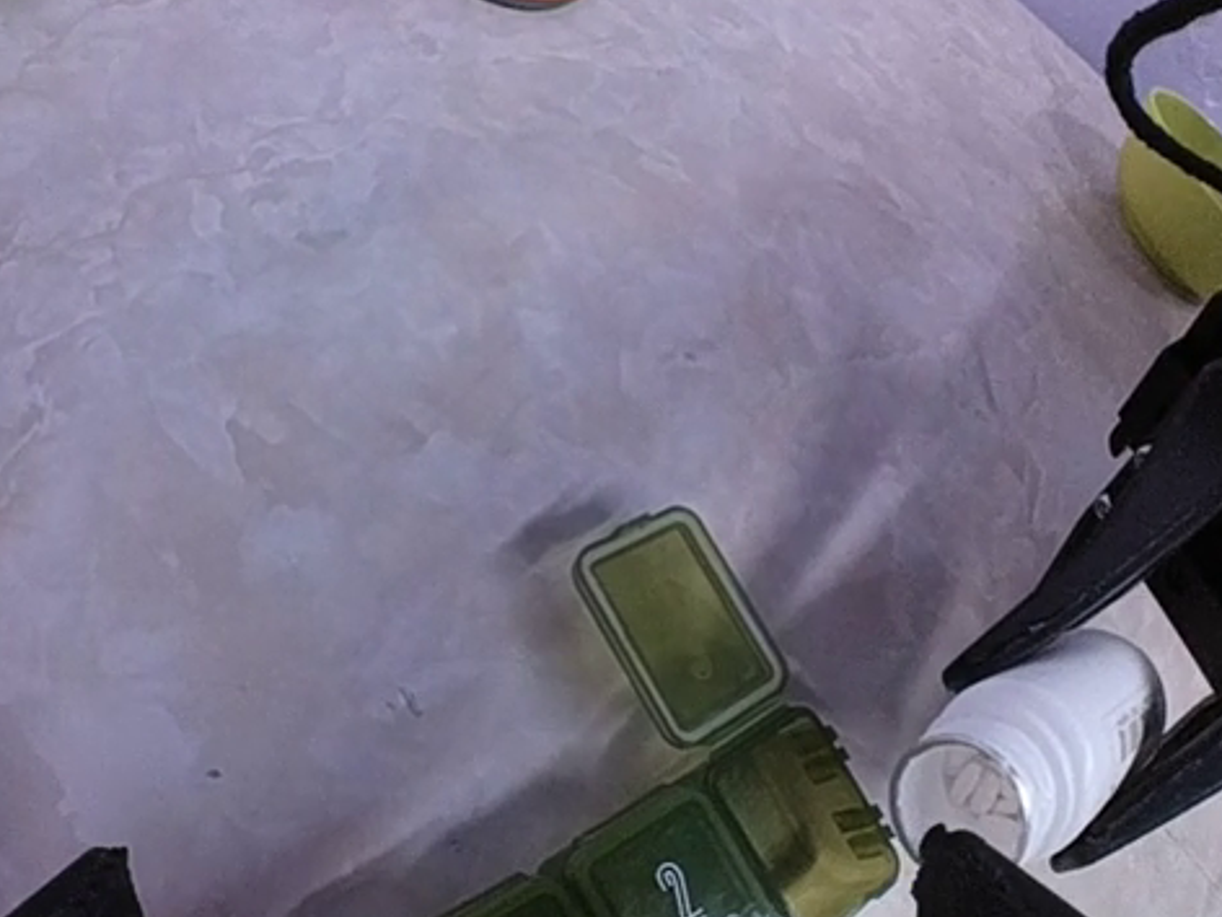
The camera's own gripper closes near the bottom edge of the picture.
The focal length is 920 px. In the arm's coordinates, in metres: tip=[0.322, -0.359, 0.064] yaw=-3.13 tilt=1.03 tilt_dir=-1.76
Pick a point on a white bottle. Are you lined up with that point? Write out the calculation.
White bottle: pixel (1029, 752)
Going straight down, the gripper lands at: (461, 912)
Gap right in the image ≈ 0.075 m
Gap up in the image ≈ 0.014 m
Image right, in the arm's axes = (cos(yaw), sin(yaw)) = (cos(-3.13), sin(-3.13)) = (-1.000, -0.012)
Image up, in the arm's axes = (-sin(yaw), cos(yaw)) = (0.012, -1.000)
Move = gap right × image right + gap up × image up = 0.075 × (-1.000, -0.012) + 0.014 × (0.012, -1.000) = (-0.075, -0.015) m
Target = tip + move = (0.322, -0.359) + (-0.075, -0.015) = (0.247, -0.374) m
Distance to move = √((-0.075)² + (-0.015)²) = 0.076 m
Lined up (within 0.02 m)? 0.076 ≥ 0.02, so no
